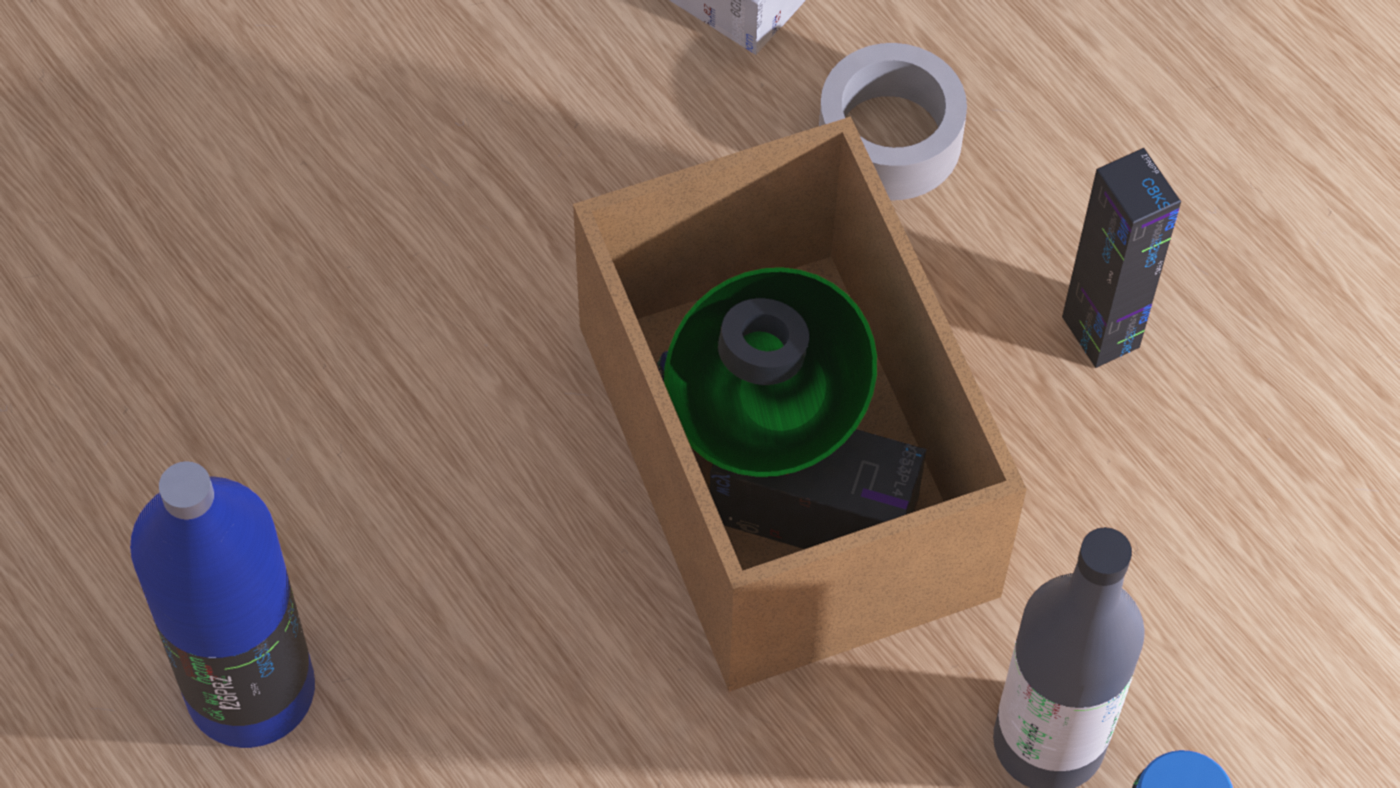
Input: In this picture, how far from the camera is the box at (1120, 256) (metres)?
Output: 2.04
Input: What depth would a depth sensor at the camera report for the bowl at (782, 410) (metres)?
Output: 2.05
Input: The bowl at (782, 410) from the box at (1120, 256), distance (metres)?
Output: 0.25
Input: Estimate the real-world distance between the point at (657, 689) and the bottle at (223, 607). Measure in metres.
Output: 0.35
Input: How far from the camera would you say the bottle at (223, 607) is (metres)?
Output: 1.84
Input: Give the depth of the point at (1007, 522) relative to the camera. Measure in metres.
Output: 1.98
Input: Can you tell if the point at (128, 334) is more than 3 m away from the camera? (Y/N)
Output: N
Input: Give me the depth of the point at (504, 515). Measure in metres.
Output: 2.12
